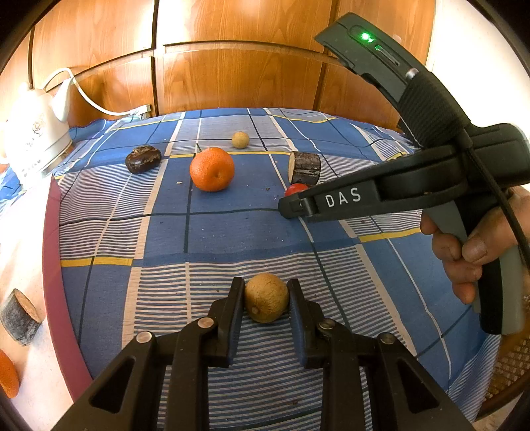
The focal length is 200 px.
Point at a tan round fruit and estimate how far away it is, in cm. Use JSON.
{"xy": [267, 298], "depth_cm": 9.8}
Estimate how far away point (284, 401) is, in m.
0.076
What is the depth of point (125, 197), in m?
0.164
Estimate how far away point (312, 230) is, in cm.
16.3
